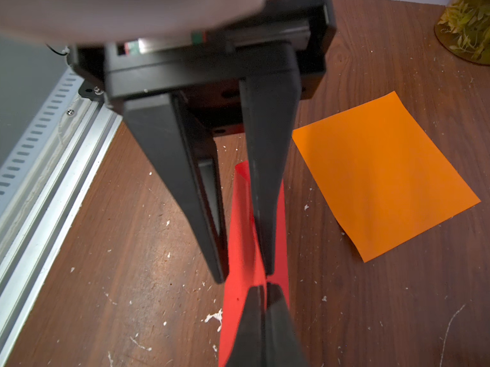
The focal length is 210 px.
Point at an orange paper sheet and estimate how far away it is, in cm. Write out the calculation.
Position in the image: (393, 188)
Edges: (353, 108), (420, 233)
Size in pixels = sqrt((420 - 353)^2 + (233 - 108)^2) = 142 px
True size ≈ 19.3 cm
Distance from the camera = focal length * true size / size in pixels = 210 * 19.3 / 142 = 28.5 cm
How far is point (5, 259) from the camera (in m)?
0.254
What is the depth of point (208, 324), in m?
0.228
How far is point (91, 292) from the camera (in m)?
0.239
